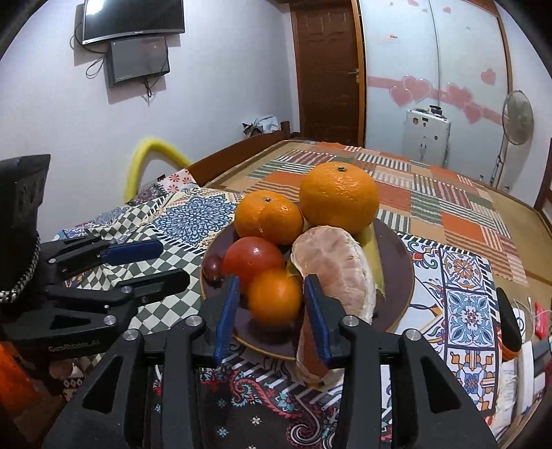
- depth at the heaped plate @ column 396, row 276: 15.9 centimeters
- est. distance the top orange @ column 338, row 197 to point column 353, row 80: 262.3 centimeters
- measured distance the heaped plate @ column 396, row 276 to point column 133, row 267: 27.5 centimeters
